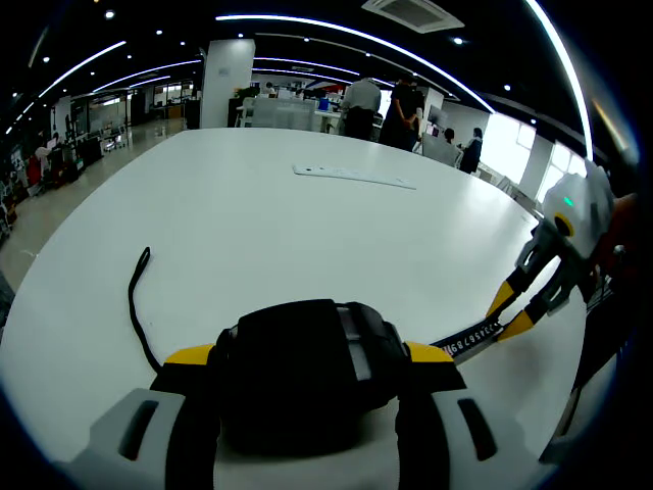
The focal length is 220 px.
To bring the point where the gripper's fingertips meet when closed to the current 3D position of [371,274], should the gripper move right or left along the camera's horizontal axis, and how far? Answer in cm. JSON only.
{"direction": "right", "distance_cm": 5.0}

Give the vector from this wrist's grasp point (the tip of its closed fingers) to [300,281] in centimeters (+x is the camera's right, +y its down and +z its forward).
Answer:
(-1.9, -3.1, 7.1)

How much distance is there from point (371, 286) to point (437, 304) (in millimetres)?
74

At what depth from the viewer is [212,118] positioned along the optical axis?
12.908 ft

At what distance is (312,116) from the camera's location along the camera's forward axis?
1.355 meters

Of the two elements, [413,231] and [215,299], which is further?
[413,231]

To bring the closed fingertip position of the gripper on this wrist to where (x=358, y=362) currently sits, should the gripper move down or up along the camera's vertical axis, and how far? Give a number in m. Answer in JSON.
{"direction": "up", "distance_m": 0.023}

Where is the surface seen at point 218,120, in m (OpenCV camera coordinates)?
(-2.353, -3.025, 4.043)

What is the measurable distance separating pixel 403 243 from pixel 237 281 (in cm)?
20.5

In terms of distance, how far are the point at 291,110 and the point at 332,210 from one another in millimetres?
1393

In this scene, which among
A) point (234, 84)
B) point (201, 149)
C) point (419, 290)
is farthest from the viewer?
point (234, 84)

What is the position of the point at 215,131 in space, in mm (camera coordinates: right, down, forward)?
(-402, -462, 684)

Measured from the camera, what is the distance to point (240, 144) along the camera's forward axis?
534 millimetres

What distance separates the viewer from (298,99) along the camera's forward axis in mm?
1289

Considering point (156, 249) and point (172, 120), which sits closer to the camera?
point (156, 249)

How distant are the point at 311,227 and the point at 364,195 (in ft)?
0.514

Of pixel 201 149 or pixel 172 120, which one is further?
pixel 172 120

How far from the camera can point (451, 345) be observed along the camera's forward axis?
0.480ft

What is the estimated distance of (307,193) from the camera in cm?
33.0

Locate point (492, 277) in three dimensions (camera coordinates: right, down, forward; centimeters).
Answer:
(26.5, 4.2, 24.8)

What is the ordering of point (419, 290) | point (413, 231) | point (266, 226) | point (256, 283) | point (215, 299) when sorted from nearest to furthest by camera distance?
point (215, 299), point (256, 283), point (419, 290), point (266, 226), point (413, 231)

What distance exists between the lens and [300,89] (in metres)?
4.847

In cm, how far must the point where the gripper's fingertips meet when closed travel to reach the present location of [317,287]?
7.4

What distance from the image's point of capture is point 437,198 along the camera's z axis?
18.25 inches

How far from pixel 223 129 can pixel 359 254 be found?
83.2cm

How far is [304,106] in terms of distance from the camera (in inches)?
51.79

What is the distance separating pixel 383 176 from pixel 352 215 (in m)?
0.257
